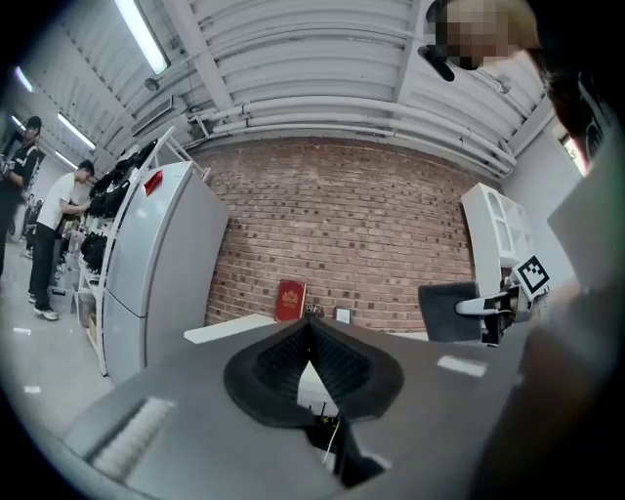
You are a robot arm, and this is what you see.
Input: Which has more distance from the camera: the red book or the point at (x=235, y=188)?
Output: point at (x=235, y=188)
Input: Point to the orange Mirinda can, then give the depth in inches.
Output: Not in frame.
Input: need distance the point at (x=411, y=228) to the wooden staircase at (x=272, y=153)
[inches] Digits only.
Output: Not in view.
